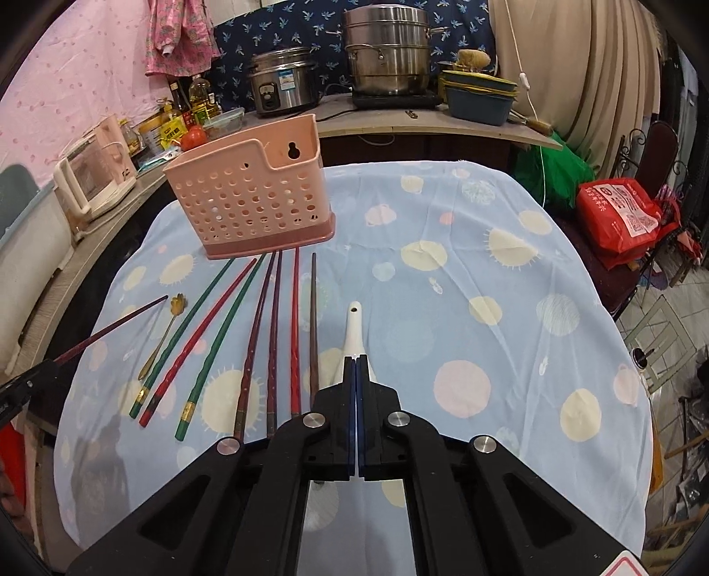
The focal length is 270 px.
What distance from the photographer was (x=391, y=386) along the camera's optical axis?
8.12 inches

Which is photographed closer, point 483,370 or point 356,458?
point 356,458

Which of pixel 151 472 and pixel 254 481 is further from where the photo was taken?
pixel 151 472

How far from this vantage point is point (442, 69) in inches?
27.35

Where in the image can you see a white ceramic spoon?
(354,325)

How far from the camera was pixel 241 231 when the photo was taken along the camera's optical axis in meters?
0.31

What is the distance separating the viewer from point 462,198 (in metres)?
0.35

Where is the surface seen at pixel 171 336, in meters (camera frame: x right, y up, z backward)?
(-0.216, -0.044, -0.266)

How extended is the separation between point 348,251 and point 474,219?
6.47 inches

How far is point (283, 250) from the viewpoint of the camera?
332mm

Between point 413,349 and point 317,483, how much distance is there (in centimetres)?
13.2

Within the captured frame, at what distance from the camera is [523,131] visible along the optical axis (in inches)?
22.77

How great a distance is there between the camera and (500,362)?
0.664ft

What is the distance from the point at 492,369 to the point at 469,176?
0.32 m

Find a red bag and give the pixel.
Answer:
(621, 217)

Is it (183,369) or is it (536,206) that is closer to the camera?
(183,369)

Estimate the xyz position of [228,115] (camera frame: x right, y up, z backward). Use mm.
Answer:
(-437, 621, -710)

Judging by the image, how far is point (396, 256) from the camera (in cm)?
29.7

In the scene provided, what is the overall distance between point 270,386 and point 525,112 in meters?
1.27
